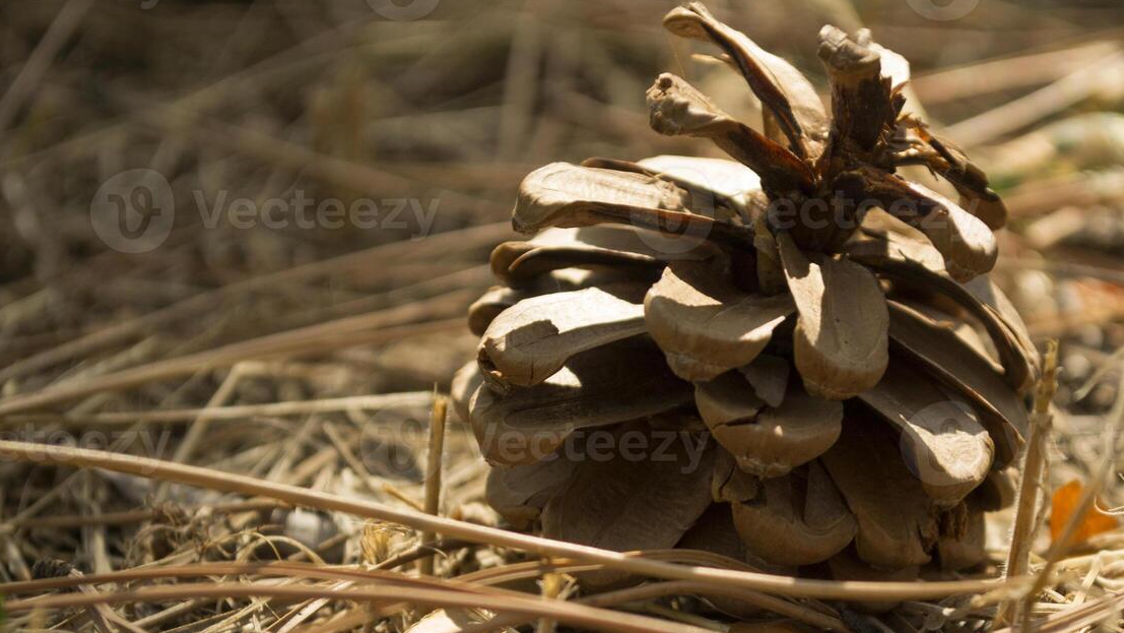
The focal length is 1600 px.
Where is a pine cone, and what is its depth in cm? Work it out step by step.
Location: (755, 331)
Opposite edges: (456, 390), (998, 292)
Apparent span = sqrt((998 - 456)^2 + (390 - 292)^2) = 551 px
Real span ≈ 6.9 cm
Depth = focal length * real span / apparent span = 1600 * 6.9 / 551 = 20.0 cm
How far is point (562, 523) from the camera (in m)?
0.203
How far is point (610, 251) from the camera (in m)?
0.206
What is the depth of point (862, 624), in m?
0.202
